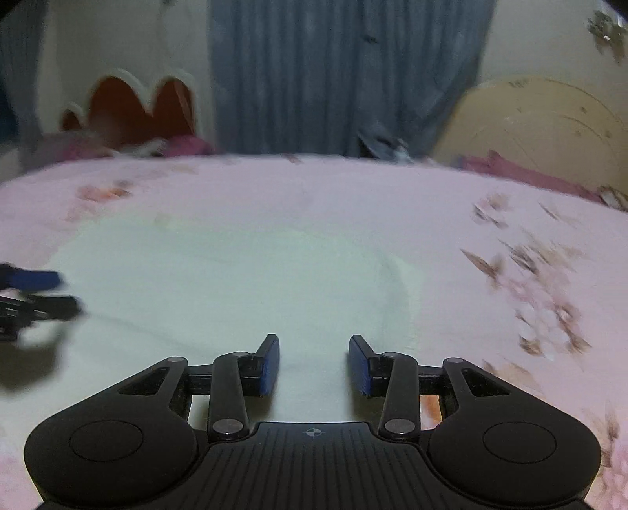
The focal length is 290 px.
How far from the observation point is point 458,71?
101.6 cm

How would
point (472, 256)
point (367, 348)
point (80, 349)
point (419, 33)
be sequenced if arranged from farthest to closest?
point (419, 33), point (472, 256), point (80, 349), point (367, 348)

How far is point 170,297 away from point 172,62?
176.6 centimetres

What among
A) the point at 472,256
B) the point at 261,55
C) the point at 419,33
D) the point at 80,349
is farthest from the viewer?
the point at 261,55

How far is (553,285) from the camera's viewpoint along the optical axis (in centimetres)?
22.9

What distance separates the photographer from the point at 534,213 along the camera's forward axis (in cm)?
33.6

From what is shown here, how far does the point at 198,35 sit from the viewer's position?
44.41 inches

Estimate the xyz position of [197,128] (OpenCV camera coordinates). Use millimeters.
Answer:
(-677, -836, 1451)

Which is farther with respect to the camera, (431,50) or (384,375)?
(431,50)

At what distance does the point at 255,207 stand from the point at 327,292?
0.17 metres

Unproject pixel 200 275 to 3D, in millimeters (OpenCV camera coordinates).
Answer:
(-89, 2, 216)

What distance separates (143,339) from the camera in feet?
0.52

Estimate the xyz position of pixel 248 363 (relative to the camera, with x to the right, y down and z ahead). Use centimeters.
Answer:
(-2.4, 3.2, 9.9)

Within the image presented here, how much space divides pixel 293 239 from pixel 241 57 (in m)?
1.42

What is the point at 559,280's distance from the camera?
23.3cm

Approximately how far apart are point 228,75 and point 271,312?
5.035 feet

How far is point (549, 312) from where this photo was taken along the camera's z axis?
203 mm

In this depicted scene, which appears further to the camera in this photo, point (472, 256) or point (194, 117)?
point (194, 117)

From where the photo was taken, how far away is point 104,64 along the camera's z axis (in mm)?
1191

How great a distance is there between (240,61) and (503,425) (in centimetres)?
162.3

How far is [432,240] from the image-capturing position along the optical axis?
0.28 metres

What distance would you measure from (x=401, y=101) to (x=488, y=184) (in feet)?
3.57
